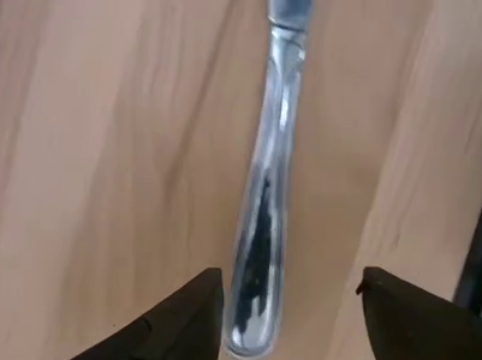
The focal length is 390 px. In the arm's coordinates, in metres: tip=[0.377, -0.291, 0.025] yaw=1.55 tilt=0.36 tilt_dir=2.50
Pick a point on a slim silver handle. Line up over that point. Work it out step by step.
Slim silver handle: pixel (254, 312)
Where the gripper would land: (267, 271)
Gap right in the picture ≈ -0.005 m
Gap up in the picture ≈ -0.014 m
Picture right, in the arm's axes = (cos(yaw), sin(yaw)) = (cos(1.55), sin(1.55)) = (0.021, 1.000)
Picture up, in the arm's axes = (-sin(yaw), cos(yaw)) = (-1.000, 0.021)
Move = gap right × picture right + gap up × picture up = -0.005 × (0.021, 1.000) + (-0.014) × (-1.000, 0.021) = (0.014, -0.005) m
Target = tip + move = (0.377, -0.291) + (0.014, -0.005) = (0.391, -0.296) m
Distance to move = √(0.014² + (-0.005)²) = 0.015 m
Lined up before moving (within 0.02 m)? 0.015 < 0.02, so yes
